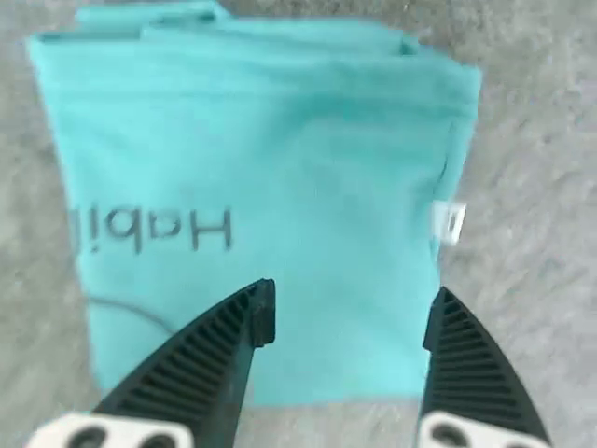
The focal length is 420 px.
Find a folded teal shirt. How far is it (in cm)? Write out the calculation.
Position in the image: (252, 168)
Edges: (65, 189), (445, 220)
Size in the image = √((445 − 65)² + (220 − 189)²) = 381 px
Real size ≈ 15.0 cm
Distance = focal length × real size ÷ size in the image = 420 × 15.0 ÷ 381 = 16.5 cm
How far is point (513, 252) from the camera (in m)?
0.211
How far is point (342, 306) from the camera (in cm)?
18.0
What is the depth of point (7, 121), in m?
0.171
